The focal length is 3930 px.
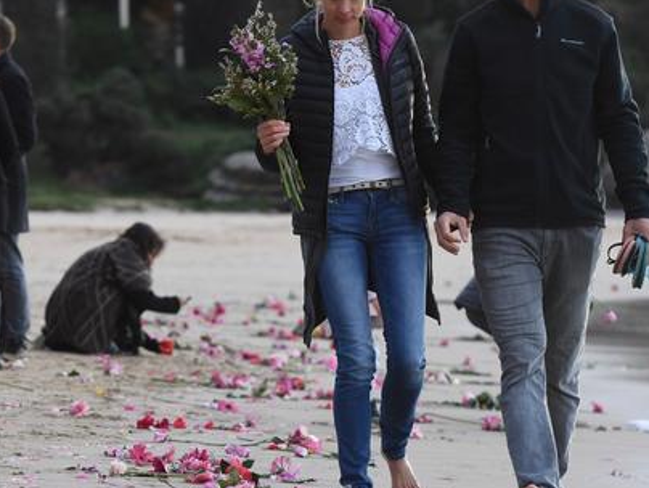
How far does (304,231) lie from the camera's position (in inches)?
480

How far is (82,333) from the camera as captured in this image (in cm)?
2227

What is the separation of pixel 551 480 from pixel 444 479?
2.43 m

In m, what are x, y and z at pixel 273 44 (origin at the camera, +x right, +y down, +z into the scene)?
(-0.16, -0.61, 12.05)

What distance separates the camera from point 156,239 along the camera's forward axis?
22691 mm

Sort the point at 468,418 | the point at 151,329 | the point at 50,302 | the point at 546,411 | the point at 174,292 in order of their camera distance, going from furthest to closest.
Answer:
the point at 174,292
the point at 151,329
the point at 50,302
the point at 468,418
the point at 546,411

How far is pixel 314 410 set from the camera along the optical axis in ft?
60.7

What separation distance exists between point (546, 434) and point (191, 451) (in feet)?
6.99

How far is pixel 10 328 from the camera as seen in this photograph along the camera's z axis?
21.6 m

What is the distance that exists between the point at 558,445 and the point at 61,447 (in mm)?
2530

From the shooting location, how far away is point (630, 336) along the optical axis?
31.4 metres

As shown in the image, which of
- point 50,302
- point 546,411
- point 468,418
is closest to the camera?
point 546,411

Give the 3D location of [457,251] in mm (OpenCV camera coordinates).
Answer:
(405, 22, 12024)

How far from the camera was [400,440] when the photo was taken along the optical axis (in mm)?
12369

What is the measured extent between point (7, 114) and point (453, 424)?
3265 millimetres

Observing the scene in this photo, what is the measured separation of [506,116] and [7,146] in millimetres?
8341

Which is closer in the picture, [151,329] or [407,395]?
[407,395]

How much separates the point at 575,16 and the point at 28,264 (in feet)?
100

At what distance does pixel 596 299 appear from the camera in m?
39.1

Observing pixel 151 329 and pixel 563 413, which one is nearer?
pixel 563 413

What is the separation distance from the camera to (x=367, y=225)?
1211 cm

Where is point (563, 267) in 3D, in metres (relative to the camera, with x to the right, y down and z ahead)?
(0.74, 0.07, 12.12)
